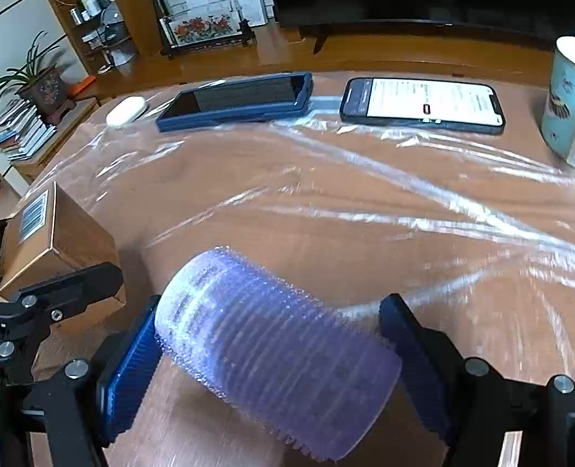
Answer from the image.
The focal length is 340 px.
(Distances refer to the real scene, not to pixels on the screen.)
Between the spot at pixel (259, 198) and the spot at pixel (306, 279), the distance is 3 in.
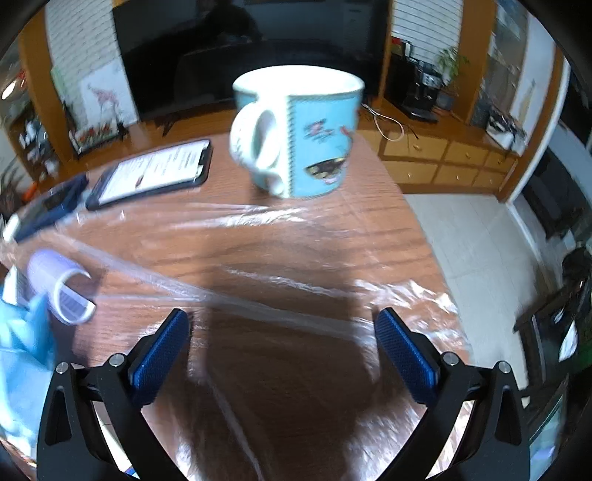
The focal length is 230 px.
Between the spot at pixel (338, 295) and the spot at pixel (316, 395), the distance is 2 in.
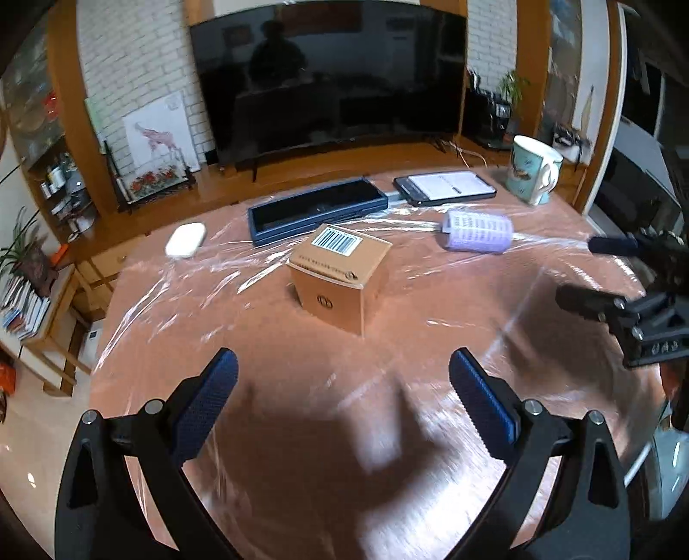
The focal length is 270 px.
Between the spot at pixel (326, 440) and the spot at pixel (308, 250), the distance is 5 in.
